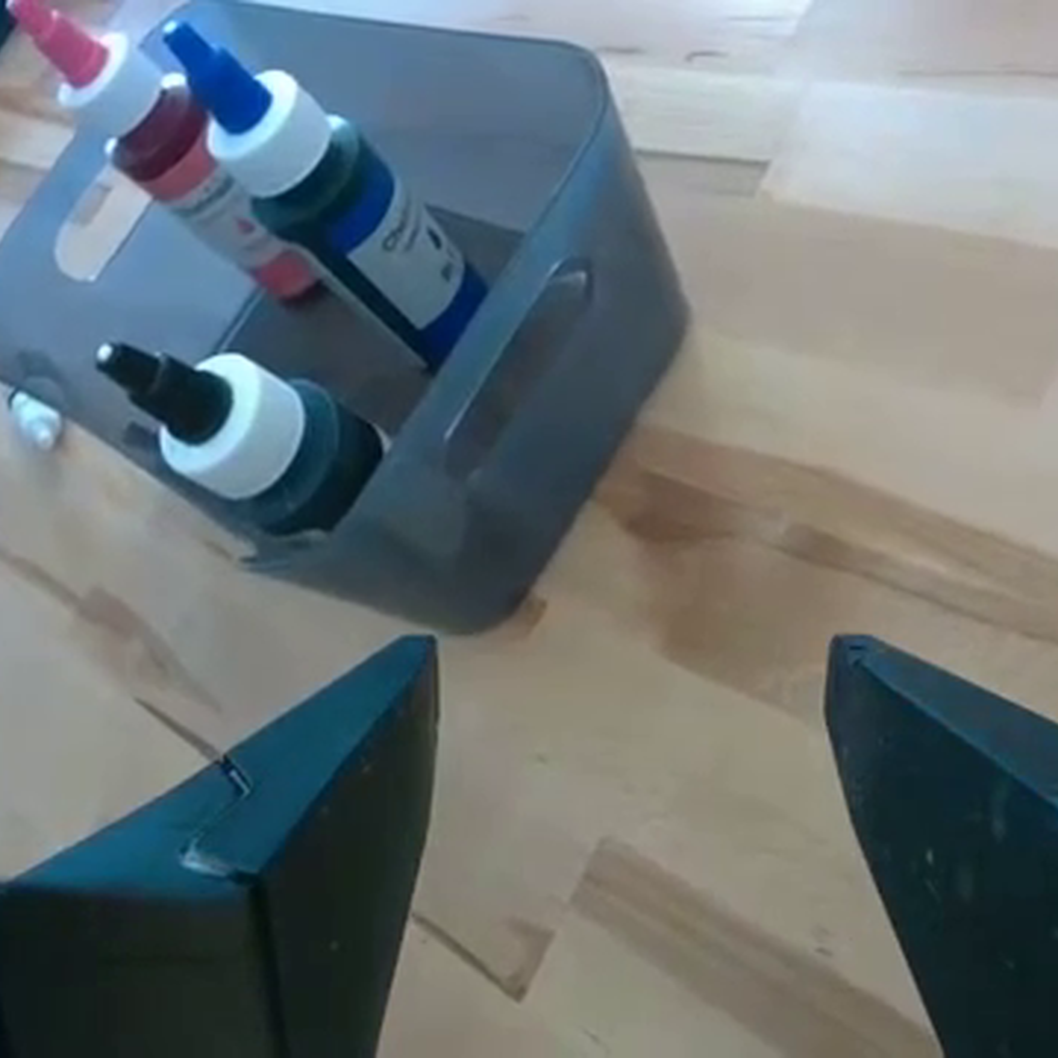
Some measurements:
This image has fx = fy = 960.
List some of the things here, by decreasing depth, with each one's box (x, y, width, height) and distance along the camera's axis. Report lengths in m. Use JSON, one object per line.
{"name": "small white plastic piece", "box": [9, 391, 56, 62], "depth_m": 0.381}
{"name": "red glue bottle", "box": [9, 0, 308, 300], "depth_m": 0.281}
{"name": "blue glue bottle", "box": [165, 21, 323, 349], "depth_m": 0.232}
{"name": "small white black bottle", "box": [97, 344, 288, 191], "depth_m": 0.198}
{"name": "small white plastic piece", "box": [162, 353, 144, 147], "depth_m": 0.192}

